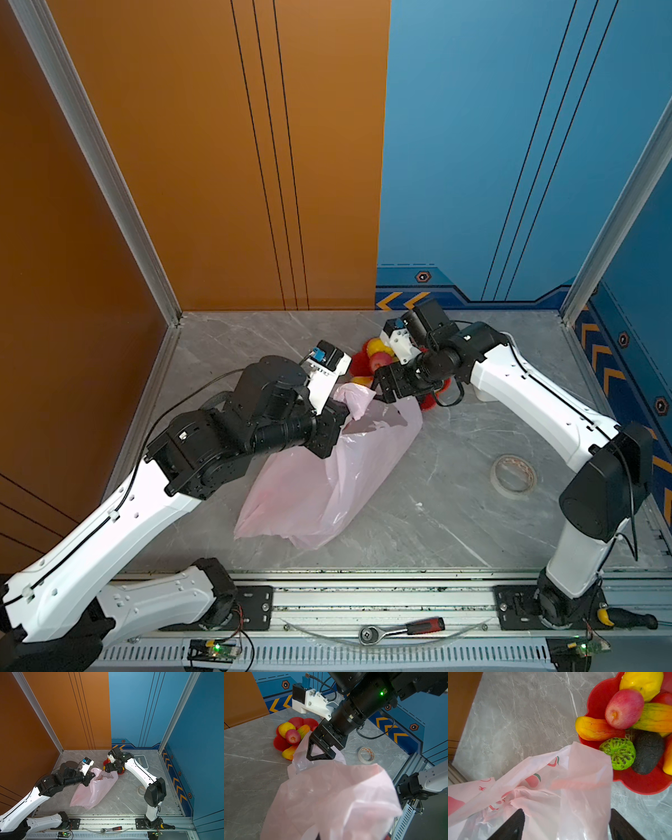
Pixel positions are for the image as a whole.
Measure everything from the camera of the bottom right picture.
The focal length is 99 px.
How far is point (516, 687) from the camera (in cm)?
36.2
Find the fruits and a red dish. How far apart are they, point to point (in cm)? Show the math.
Fruits: pixel (624, 708), depth ≈ 16.1 cm
Red dish: pixel (643, 783), depth ≈ 20.6 cm
Gap in the image plane ≈ 14.2 cm
Depth gap = 20.6 − 16.1 = 4.5 cm
Total distance = √(gap in the image plane² + depth gap²) = √(14.2² + 4.5²) = 14.9 cm
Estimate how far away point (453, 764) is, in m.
0.467
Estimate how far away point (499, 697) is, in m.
0.385
